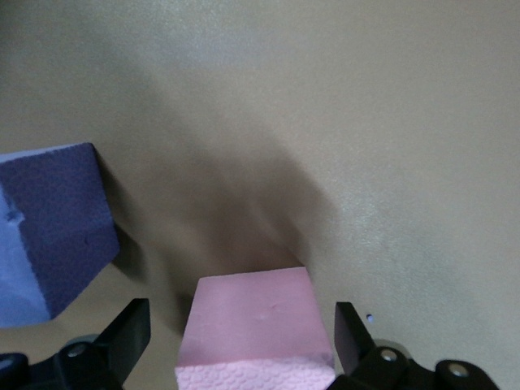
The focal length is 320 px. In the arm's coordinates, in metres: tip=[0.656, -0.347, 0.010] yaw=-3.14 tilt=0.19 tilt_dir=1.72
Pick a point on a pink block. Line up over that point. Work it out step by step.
Pink block: at (255, 335)
Where the gripper would land: (243, 300)
Offset right in the image ~ 0.007 m
Offset up in the image ~ 0.019 m (measured in the arm's xy plane; from this camera angle, the point appears below the landing spot)
Image right, in the arm's axes = (cos(yaw), sin(yaw)) = (cos(-3.14), sin(-3.14)) = (-1.000, -0.002)
Image up, in the arm's axes = (-sin(yaw), cos(yaw)) = (0.002, -1.000)
Move = offset right * image right + offset up * image up = 0.007 * (-1.000, -0.002) + 0.019 * (0.002, -1.000) = (-0.007, -0.019) m
Target = tip + move = (0.656, -0.347) + (-0.007, -0.019) = (0.649, -0.366) m
Length of the move = sqrt((-0.007)**2 + (-0.019)**2) = 0.02025 m
Lined up before the move (within 0.02 m)? 0.02025 >= 0.02, so no
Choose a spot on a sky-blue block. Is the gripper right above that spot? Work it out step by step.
Sky-blue block: at (58, 239)
Where the gripper would land: (243, 300)
Offset right in the image ~ -0.069 m
Offset up in the image ~ 0.057 m
Image right, in the arm's axes = (cos(yaw), sin(yaw)) = (cos(-3.14), sin(-3.14)) = (-1.000, -0.002)
Image up, in the arm's axes = (-sin(yaw), cos(yaw)) = (0.002, -1.000)
Move = offset right * image right + offset up * image up = -0.069 * (-1.000, -0.002) + 0.057 * (0.002, -1.000) = (0.069, -0.057) m
Target = tip + move = (0.656, -0.347) + (0.069, -0.057) = (0.725, -0.404) m
Length of the move = sqrt(0.069**2 + (-0.057)**2) = 0.089 m
Lined up (within 0.02 m)? 0.089 >= 0.02, so no
